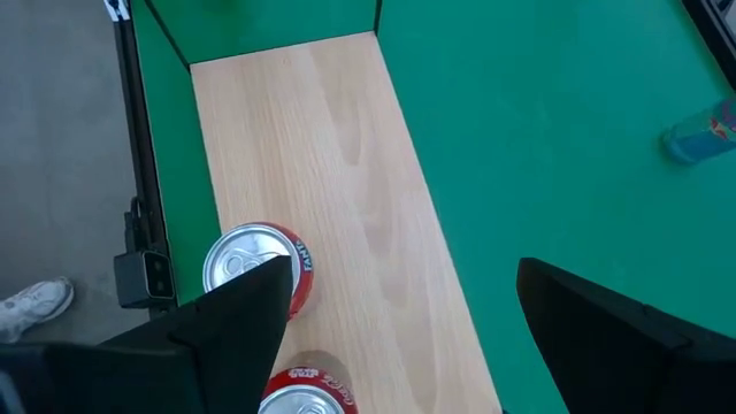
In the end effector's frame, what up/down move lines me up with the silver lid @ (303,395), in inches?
The gripper's vertical error to the silver lid @ (303,395), expressed in its own frame, is 4.2 in down.

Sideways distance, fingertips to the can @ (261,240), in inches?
For the can @ (261,240): 2.9 in to the left.

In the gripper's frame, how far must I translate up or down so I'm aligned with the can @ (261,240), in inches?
The gripper's vertical error to the can @ (261,240), expressed in its own frame, is 1.5 in down.

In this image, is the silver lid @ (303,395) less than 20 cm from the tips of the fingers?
Yes

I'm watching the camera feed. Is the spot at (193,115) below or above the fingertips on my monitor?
The spot at (193,115) appears above the fingertips in the 2D image.

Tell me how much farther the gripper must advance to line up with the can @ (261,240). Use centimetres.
Close to 10.3 cm.

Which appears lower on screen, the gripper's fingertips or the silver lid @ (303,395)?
In the camera image, the silver lid @ (303,395) appears lower than the gripper's fingertips.

